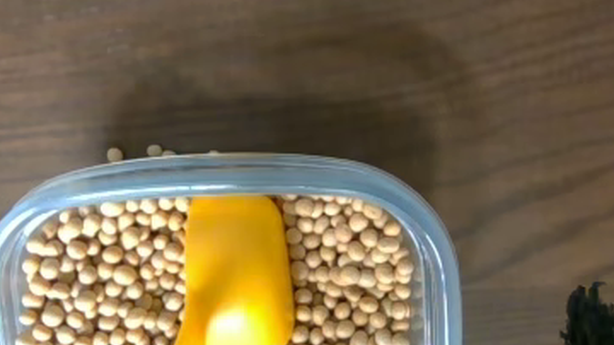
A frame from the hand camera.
1. What is the distance between the camera and the spot at (208,67)?
[A] 5.7 centimeters
[B] 14.7 centimeters
[C] 23.6 centimeters
[D] 9.2 centimeters
C
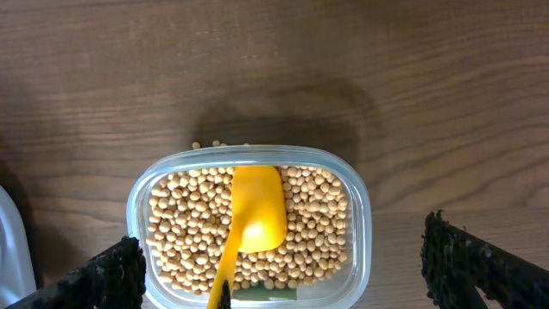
2. What is the distance between the camera and the spot at (192,44)?
[A] 13.3 centimeters
[B] 70.9 centimeters
[C] 23.2 centimeters
[D] 40.6 centimeters
C
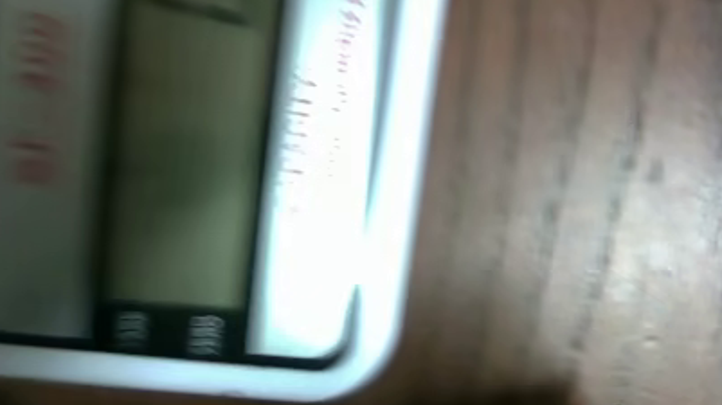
3. What is the distance between the camera and the spot at (125,197)?
[A] 8.0 centimeters
[B] 3.8 centimeters
A
